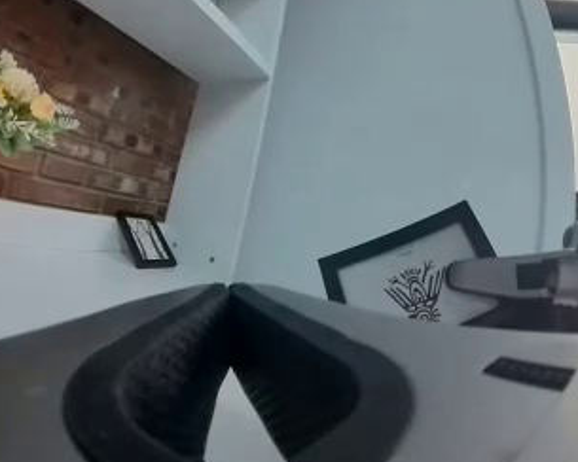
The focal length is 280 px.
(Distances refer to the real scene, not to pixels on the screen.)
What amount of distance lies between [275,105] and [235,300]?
3.231 feet

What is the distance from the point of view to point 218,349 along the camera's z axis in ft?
0.370

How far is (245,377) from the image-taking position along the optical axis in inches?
4.54

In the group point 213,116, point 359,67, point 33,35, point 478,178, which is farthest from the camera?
point 359,67

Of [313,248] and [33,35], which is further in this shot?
[313,248]

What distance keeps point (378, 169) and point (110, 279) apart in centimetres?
74.7

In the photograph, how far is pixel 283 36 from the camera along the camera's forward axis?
0.958 m

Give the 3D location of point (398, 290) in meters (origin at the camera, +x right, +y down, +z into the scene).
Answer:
(0.099, 0.057, 0.271)

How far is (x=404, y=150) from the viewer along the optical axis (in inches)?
32.32

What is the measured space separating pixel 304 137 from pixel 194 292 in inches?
35.28

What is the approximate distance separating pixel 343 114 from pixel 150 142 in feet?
2.023

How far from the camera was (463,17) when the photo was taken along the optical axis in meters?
0.725

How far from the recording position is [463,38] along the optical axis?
733 mm

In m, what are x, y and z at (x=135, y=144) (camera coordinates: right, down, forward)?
(-0.406, -0.213, 0.659)

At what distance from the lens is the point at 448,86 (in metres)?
0.764

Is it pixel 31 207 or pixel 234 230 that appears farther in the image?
pixel 234 230

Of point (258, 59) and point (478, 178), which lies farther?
point (478, 178)

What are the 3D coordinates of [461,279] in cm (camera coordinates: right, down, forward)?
(14.7, 4.7, 24.5)

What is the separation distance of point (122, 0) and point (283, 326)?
580 millimetres

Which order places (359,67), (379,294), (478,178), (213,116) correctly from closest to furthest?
(379,294), (213,116), (478,178), (359,67)

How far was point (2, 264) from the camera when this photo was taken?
0.304 metres

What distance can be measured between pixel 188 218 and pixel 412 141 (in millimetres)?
672

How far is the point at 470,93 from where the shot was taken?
74.1 centimetres
